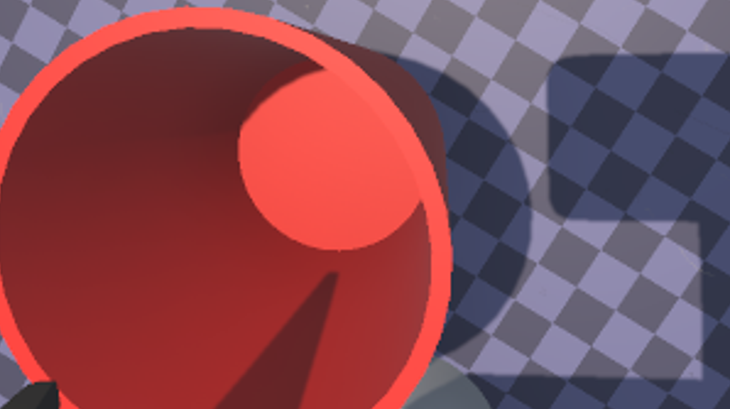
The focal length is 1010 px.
Input: Estimate the distance between the camera and point (442, 356). Give it in cm. Round it. Just the number.
Output: 25
Input: What's the depth of the cup at (219, 241) in this frame? Give it in cm. Round it. Just the number.
Output: 23
Input: How far is point (260, 268) from where the picture was taken? Give it in cm. Round it. Just the number.
Output: 23
Input: Looking at this photo, what's the depth of point (728, 145)? Give it in cm. Round it. Just the number.
Output: 23
Input: Camera distance of point (449, 170)? Give it in cm. Round it. Just the number.
Output: 24
